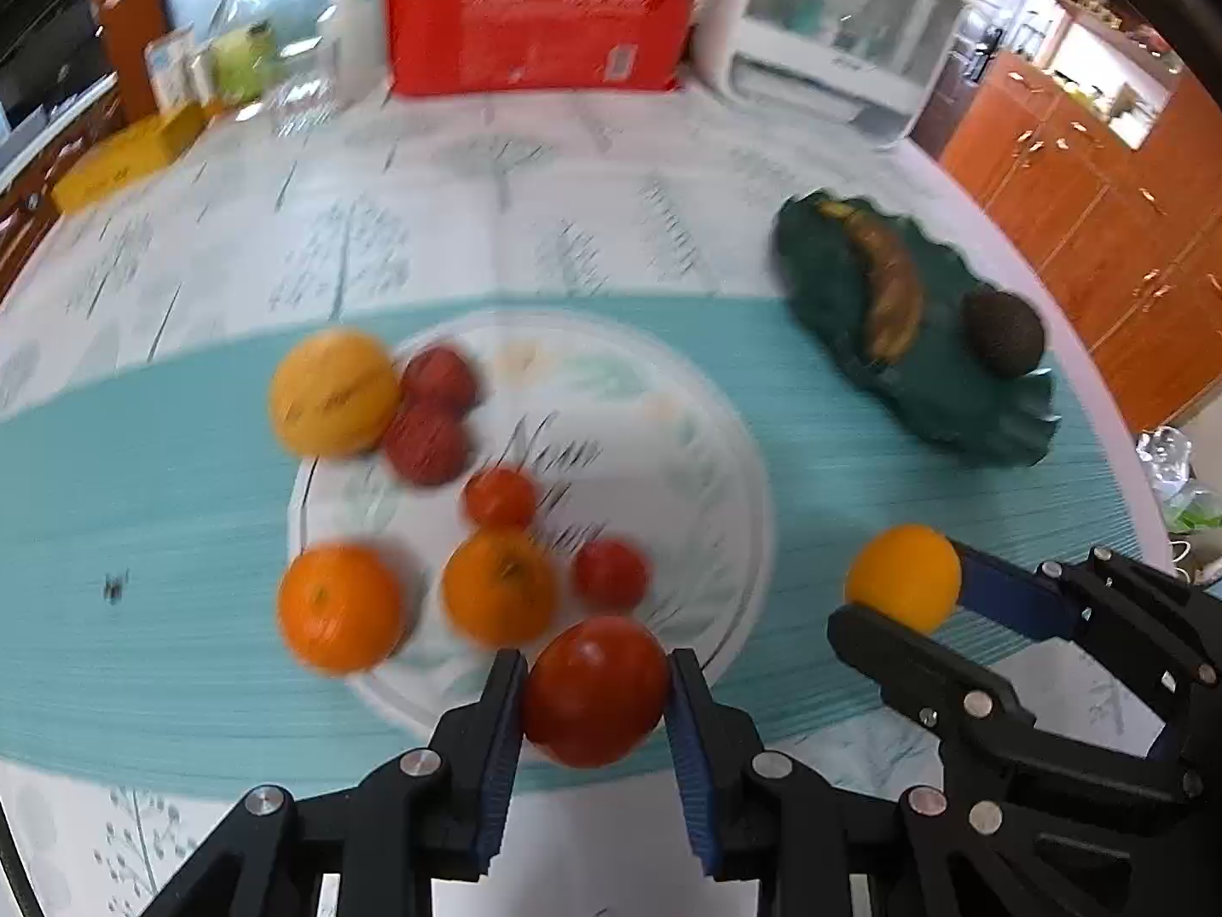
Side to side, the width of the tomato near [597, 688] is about 3 cm.
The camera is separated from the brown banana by 25 cm.
